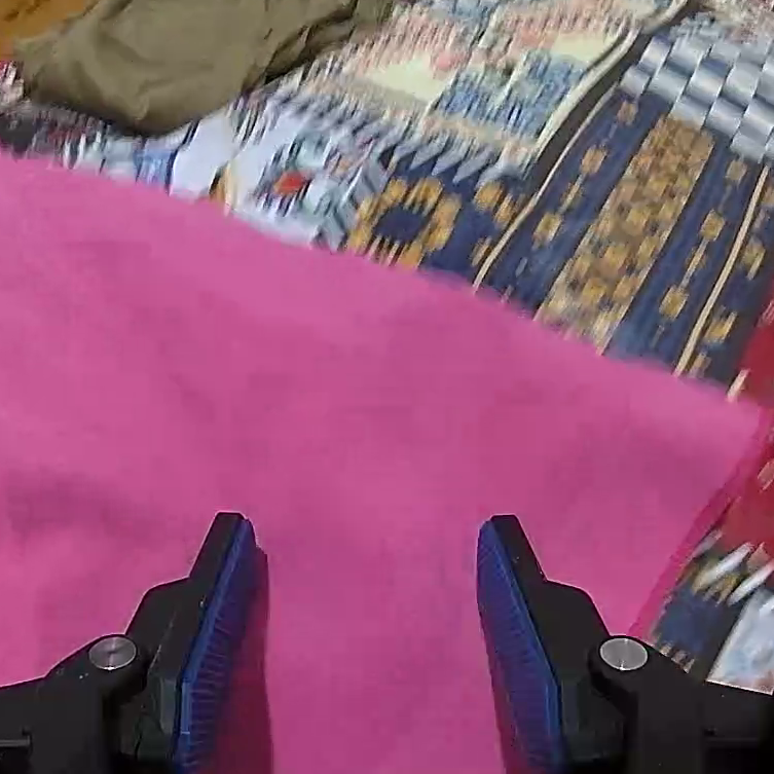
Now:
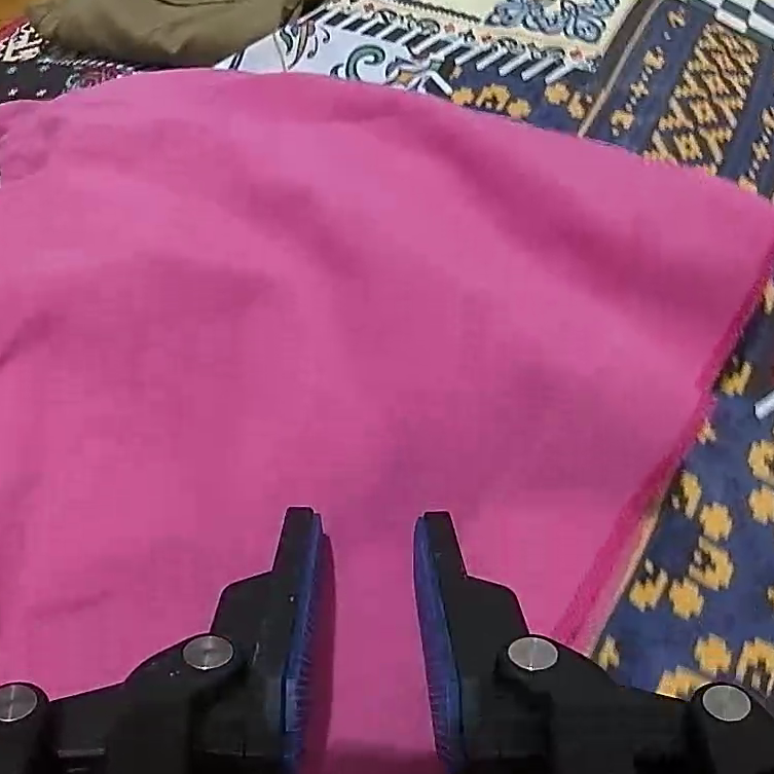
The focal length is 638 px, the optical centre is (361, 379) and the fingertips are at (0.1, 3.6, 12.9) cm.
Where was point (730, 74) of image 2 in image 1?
[676, 173]
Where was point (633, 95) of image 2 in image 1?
[566, 197]
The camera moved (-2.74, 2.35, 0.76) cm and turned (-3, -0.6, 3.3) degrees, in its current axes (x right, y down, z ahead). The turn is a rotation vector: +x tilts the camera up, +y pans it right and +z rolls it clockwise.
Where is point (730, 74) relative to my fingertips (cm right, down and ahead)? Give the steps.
Match in image 1: (676, 173)
Lens distortion: too large to triangulate
Depth by eye ≈ 19.6 cm
Right of the camera ≈ 14.3 cm
Down from the camera ≈ -11.9 cm
Offset = (right, down, depth) − fingertips = (14.3, -11.9, 19.6) − (0.1, 3.6, 12.9) = (14.2, -15.5, 6.7) cm
Is that point where the fingertips would close? no
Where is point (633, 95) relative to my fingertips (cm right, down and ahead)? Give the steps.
Match in image 1: (566, 197)
Lens distortion: too large to triangulate
Depth by eye ≈ 19.9 cm
Right of the camera ≈ 9.8 cm
Down from the camera ≈ -10.3 cm
Offset = (right, down, depth) − fingertips = (9.8, -10.3, 19.9) − (0.1, 3.6, 12.9) = (9.7, -13.9, 7.0) cm
Is that point where the fingertips would close? no
